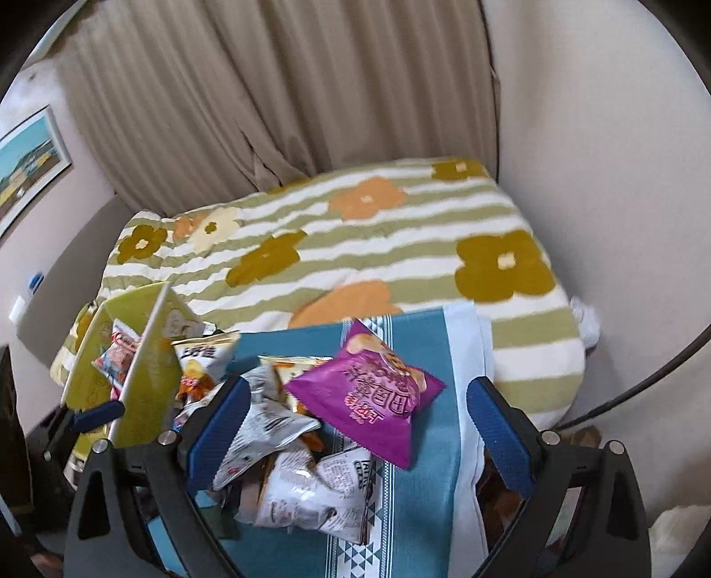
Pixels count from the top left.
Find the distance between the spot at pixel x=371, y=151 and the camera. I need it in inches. 44.9 inches.
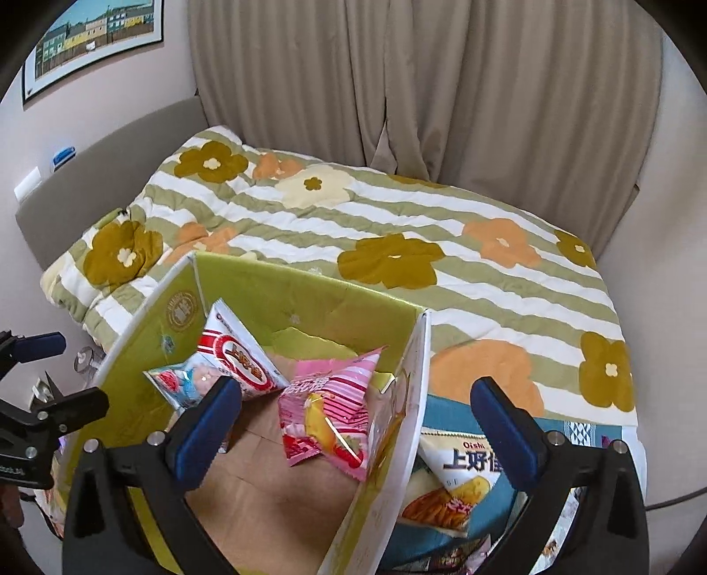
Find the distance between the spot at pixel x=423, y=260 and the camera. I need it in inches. 27.6 inches.
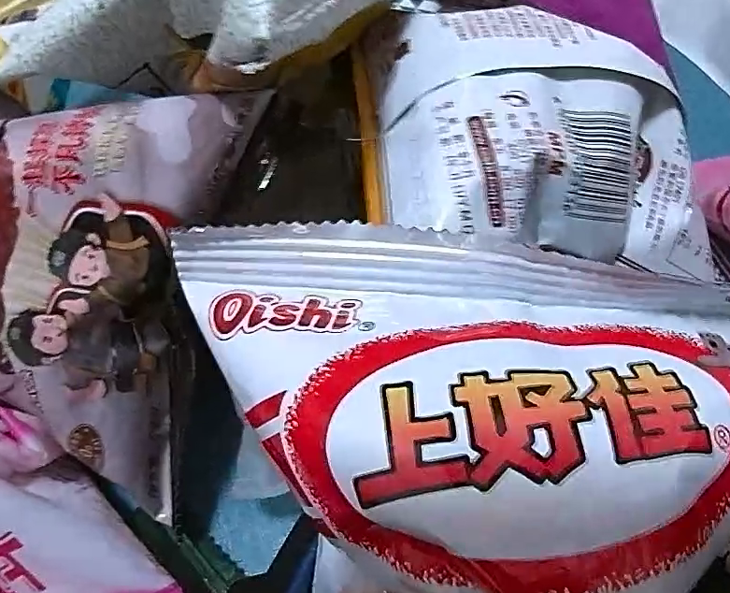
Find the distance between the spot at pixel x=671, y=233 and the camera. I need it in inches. 4.1 inches.
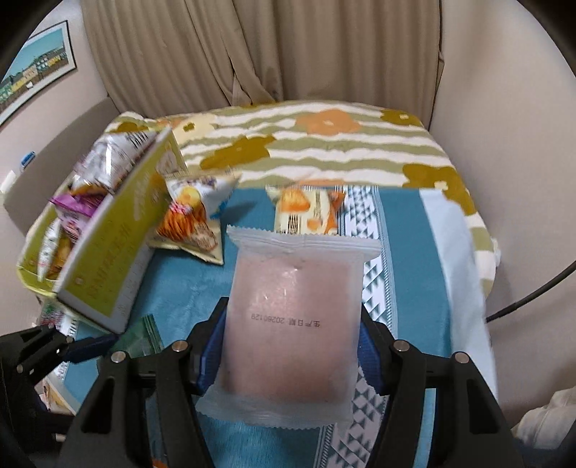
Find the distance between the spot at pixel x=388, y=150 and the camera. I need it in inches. 27.2 inches.
